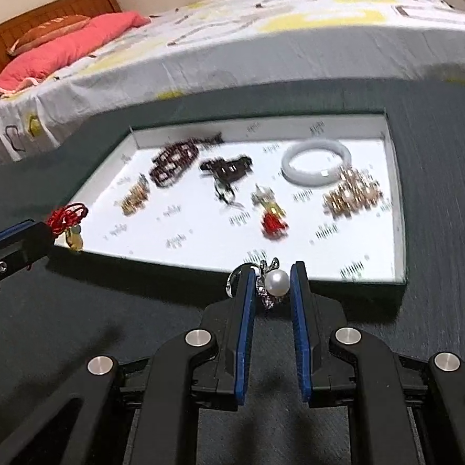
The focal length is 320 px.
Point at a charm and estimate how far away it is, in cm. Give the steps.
Location: (357, 191)
Endpoints: (337, 185), (370, 208)
Size in pixels = sqrt((370 - 337)**2 + (208 - 185)**2) = 40 px
Actual size ~ 3.4 cm
Distance from the camera = focal length * actual size / size in pixels = 320 * 3.4 / 40 = 27.2 cm
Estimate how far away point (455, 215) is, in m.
0.23
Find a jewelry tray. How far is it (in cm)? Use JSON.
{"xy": [183, 228], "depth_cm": 27.9}
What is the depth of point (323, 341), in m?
0.08
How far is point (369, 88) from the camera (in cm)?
47.7
